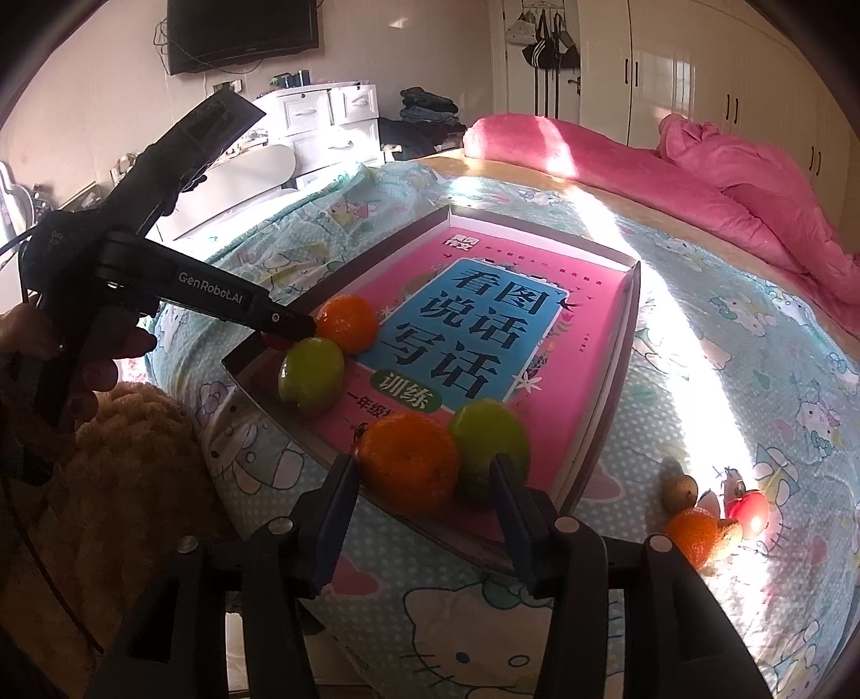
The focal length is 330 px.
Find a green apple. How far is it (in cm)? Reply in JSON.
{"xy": [312, 370], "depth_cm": 17.7}
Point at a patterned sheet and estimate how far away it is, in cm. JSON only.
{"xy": [709, 346], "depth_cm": 23.2}
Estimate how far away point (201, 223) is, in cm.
84.0
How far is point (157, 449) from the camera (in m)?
0.166
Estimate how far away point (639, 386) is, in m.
0.205
